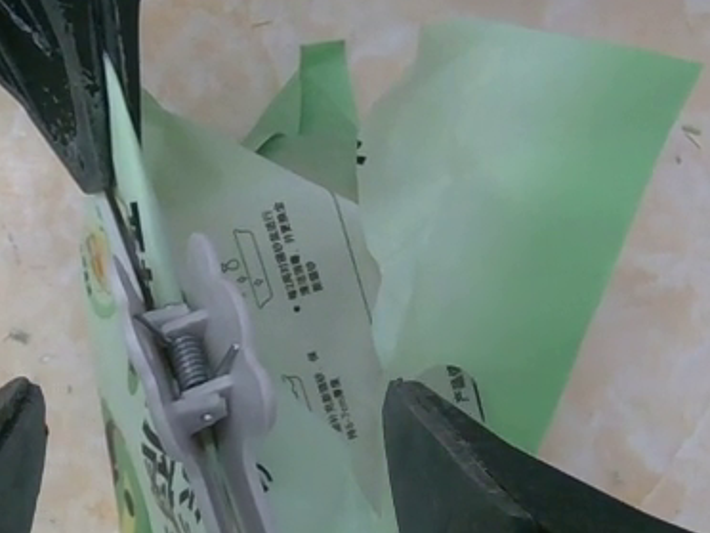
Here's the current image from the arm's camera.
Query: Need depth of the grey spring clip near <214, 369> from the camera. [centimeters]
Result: About 16.2 centimeters
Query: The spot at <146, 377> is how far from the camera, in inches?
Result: About 6.4 inches
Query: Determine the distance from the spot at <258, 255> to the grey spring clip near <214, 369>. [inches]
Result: About 3.2 inches
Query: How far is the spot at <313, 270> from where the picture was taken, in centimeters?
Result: About 24.5 centimeters
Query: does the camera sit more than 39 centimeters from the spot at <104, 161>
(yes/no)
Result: No
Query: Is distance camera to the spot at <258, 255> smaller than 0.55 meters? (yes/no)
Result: Yes
